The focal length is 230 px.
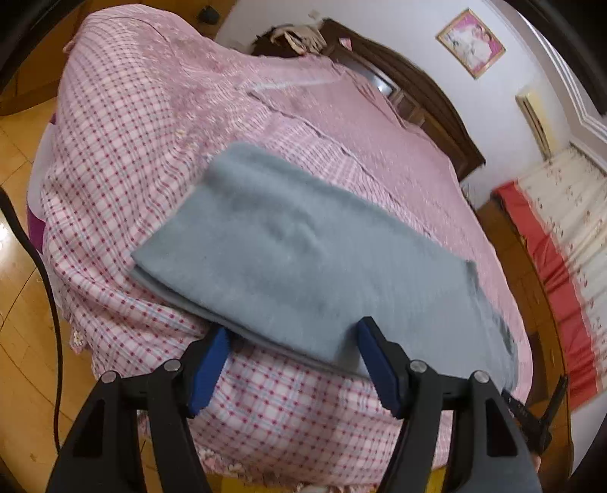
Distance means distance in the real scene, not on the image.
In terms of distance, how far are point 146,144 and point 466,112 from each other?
8.509ft

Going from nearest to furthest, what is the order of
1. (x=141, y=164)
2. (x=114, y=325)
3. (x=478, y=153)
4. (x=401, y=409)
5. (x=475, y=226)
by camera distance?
(x=401, y=409)
(x=114, y=325)
(x=141, y=164)
(x=475, y=226)
(x=478, y=153)

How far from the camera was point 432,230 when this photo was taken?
306mm

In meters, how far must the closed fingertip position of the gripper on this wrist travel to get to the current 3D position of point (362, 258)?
0.07

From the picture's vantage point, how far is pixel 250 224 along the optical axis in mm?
139

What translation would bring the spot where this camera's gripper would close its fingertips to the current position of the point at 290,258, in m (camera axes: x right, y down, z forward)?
(-0.001, -0.035, 0.006)

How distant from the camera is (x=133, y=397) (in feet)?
0.18

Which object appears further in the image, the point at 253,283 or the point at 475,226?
the point at 475,226

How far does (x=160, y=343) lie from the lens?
0.09m

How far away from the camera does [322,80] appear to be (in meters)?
0.73

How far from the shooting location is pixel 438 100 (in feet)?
4.77

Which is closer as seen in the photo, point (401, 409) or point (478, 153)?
point (401, 409)

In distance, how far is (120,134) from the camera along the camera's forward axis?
9.2cm

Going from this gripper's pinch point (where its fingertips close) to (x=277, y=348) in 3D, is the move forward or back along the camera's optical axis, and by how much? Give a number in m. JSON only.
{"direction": "back", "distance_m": 0.026}

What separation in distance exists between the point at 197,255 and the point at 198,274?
0.038ft

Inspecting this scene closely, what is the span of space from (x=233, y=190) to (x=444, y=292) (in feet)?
0.74

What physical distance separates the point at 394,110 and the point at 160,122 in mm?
1811

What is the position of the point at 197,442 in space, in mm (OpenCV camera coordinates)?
(-43, 84, 73)

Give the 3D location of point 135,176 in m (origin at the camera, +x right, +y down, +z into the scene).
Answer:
(-0.091, -0.047, 0.106)

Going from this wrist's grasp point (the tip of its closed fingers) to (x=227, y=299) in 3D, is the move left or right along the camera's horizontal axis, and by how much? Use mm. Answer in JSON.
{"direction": "left", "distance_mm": 31}

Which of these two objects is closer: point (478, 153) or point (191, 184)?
point (191, 184)

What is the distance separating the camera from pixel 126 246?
0.338ft

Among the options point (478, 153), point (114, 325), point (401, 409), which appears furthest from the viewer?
point (478, 153)

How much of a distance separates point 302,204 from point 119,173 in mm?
126

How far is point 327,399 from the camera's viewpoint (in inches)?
3.95

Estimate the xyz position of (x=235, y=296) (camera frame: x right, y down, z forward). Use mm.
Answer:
(-28, 19, 109)

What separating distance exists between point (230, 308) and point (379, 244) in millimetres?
135
